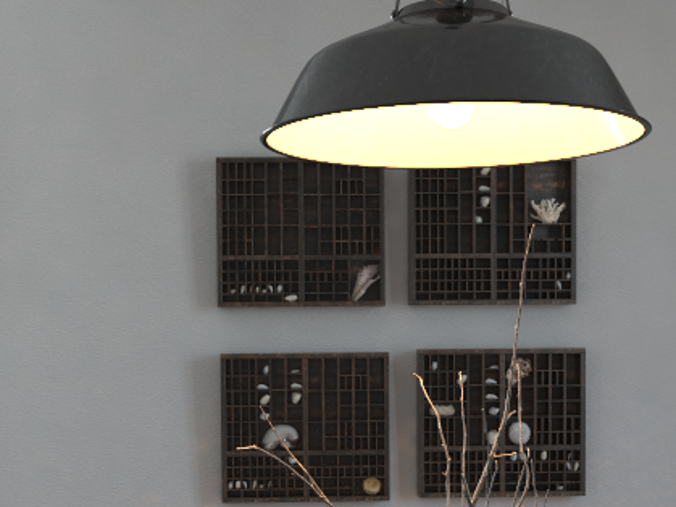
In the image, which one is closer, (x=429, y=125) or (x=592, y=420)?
(x=429, y=125)

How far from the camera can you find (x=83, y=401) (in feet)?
13.0

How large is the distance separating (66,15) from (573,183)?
1.49m

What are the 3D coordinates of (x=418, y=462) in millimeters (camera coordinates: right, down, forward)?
(225, 583, 3963)

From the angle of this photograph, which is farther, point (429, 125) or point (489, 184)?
point (489, 184)

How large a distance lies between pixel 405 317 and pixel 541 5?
97 centimetres

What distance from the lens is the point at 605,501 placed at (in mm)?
4033

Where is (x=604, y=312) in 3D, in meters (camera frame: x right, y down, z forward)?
(0.76, 0.17, 4.08)

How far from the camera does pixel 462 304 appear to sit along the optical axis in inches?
158

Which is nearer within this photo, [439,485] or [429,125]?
[429,125]

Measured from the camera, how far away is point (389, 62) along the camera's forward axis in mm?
1701

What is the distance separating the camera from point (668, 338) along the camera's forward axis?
4089mm

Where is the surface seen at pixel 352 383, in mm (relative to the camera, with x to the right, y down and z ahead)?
(40, 360, 3948)

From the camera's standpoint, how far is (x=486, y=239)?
4068 millimetres

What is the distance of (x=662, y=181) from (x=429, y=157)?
7.07 ft

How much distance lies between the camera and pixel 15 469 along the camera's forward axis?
3.94 m

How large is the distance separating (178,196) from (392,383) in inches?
31.5

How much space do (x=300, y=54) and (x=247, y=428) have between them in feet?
3.50

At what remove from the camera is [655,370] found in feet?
13.4

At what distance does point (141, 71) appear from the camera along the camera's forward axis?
13.4 feet

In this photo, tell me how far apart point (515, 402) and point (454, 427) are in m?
0.20
